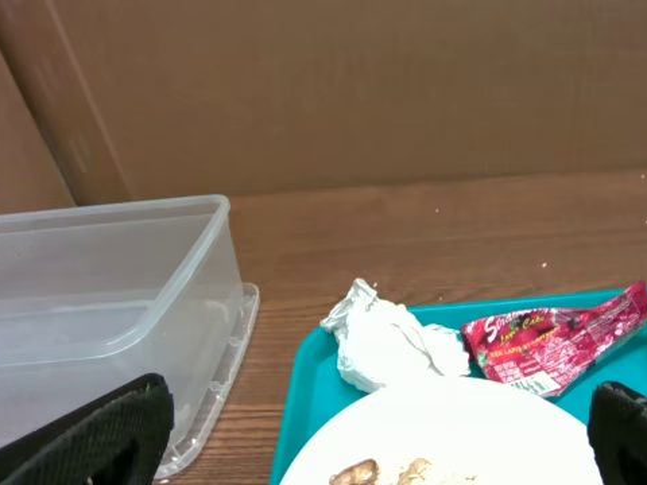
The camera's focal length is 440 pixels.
Q: Which half, top or bottom, does the red wrapper occupy after the frame is given a three-quarter turn anticlockwise?
A: bottom
Q: From which side should air be blown at the red wrapper to move it toward the photo's middle, left or right?
A: right
